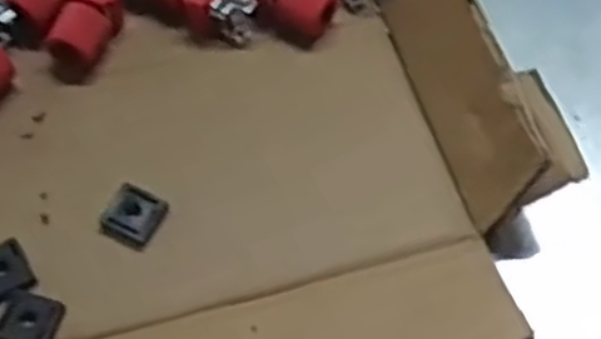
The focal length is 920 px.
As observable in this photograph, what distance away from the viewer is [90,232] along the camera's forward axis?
235 mm

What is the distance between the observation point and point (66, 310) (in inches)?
8.81

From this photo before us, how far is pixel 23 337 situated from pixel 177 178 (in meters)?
0.055

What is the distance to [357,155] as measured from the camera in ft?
0.817

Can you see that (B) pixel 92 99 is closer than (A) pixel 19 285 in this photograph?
No

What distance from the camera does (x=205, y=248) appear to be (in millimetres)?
232

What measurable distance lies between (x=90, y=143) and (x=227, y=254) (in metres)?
0.050

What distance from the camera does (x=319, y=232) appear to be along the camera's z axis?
0.773 feet

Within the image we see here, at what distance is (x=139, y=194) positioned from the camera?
236 mm

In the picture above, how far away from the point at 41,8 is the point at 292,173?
8.3 cm

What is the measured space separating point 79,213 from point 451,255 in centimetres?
9.6

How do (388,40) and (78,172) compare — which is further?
(388,40)

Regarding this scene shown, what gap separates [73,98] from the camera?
10.06 inches

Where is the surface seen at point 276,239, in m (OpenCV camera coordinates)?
(-0.006, 0.018, 0.234)

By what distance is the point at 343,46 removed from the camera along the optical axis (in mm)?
267

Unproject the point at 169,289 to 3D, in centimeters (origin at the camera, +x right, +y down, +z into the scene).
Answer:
(-3.2, 3.0, 22.8)

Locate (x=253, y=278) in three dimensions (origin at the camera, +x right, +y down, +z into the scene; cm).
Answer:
(-1.2, 2.7, 22.9)

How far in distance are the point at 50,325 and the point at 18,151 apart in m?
0.052

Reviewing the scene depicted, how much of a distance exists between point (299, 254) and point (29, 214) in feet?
0.230

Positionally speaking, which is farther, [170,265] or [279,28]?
[279,28]

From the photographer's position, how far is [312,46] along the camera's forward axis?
267mm
